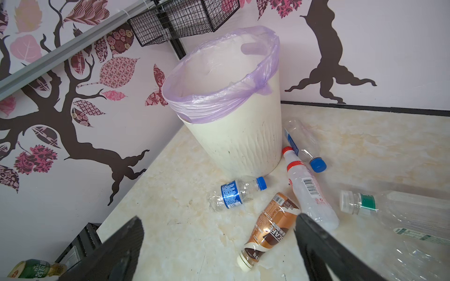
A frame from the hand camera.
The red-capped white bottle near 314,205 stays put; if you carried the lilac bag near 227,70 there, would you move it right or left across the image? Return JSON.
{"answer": "right"}
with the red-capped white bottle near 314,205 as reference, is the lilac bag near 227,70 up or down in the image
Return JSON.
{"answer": "up"}
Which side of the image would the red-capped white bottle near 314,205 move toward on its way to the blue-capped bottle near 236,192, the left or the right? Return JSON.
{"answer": "left"}
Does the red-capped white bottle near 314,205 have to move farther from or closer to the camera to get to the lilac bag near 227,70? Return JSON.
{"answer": "farther"}
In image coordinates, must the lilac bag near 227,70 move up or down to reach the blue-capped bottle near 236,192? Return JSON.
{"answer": "down"}
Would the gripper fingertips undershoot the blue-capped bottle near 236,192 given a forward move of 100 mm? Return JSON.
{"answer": true}
